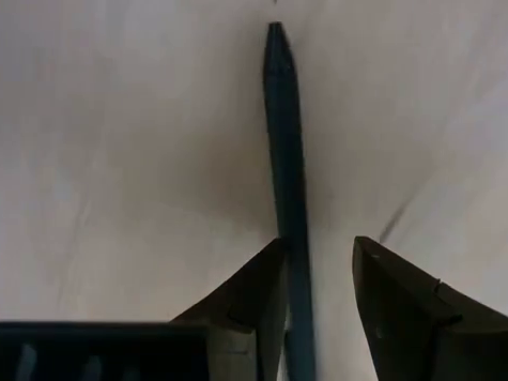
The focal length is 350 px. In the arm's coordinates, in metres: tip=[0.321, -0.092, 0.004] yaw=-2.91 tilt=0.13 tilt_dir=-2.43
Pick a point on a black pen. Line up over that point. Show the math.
Black pen: pixel (286, 146)
Where the gripper would land: (308, 242)
Gap right in the picture ≈ -0.008 m
Gap up in the picture ≈ 0.033 m
Picture right, in the arm's axes = (cos(yaw), sin(yaw)) = (cos(-2.91), sin(-2.91)) = (-0.973, -0.230)
Picture up, in the arm's axes = (-sin(yaw), cos(yaw)) = (0.230, -0.973)
Move = gap right × picture right + gap up × picture up = -0.008 × (-0.973, -0.230) + 0.033 × (0.230, -0.973) = (0.015, -0.030) m
Target = tip + move = (0.321, -0.092) + (0.015, -0.030) = (0.336, -0.122) m
Distance to move = √(0.015² + (-0.030)²) = 0.034 m
Lined up already (within 0.02 m)? 0.034 ≥ 0.02, so no
